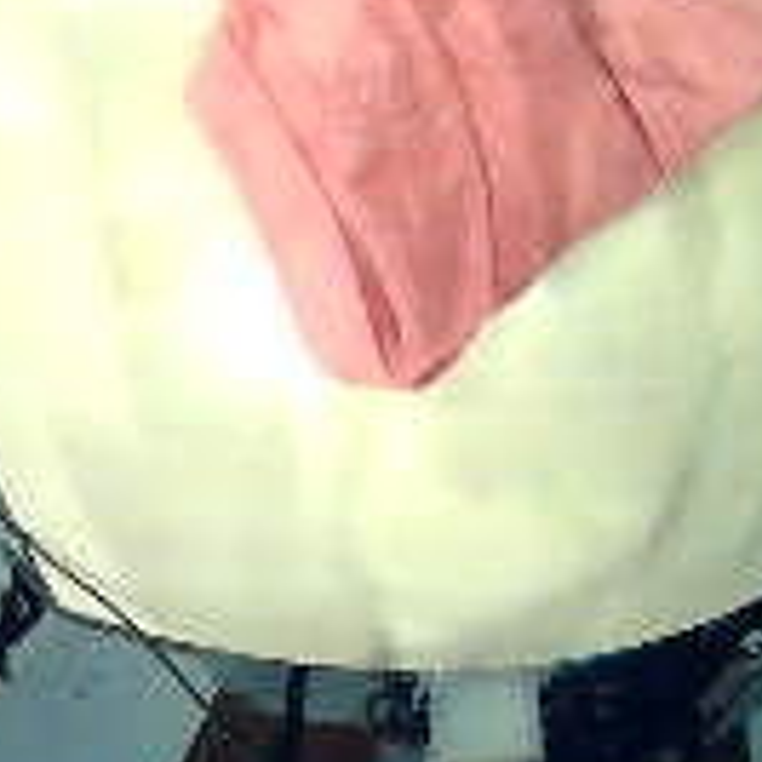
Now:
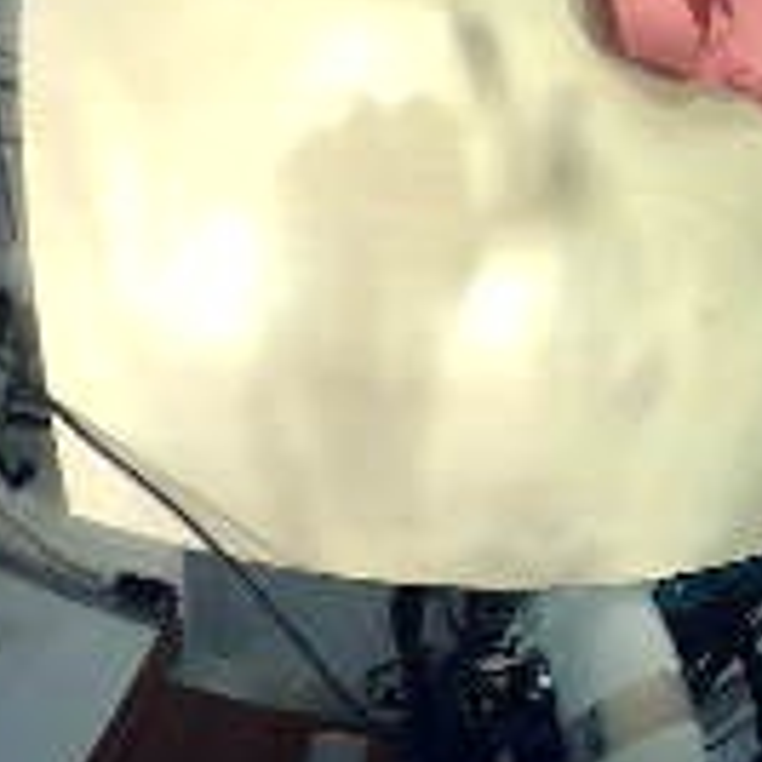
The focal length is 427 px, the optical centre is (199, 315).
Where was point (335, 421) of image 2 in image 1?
[189, 567]
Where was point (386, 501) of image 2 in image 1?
[244, 613]
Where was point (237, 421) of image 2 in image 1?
[134, 564]
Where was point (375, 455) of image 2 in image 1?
[223, 587]
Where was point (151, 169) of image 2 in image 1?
[36, 421]
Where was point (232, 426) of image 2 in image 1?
[133, 567]
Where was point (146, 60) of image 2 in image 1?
[10, 353]
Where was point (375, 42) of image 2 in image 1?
[130, 340]
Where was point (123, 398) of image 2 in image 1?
[69, 547]
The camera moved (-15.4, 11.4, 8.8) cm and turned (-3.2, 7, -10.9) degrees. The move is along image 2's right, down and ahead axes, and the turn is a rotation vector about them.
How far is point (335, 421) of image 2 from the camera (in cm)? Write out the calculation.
Same point in image 1: (189, 567)
Lens distortion: too large to triangulate
Depth by eye ≈ 22.0 cm
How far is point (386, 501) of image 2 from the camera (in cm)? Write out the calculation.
Same point in image 1: (244, 613)
Lens distortion: too large to triangulate
Depth by eye ≈ 22.3 cm
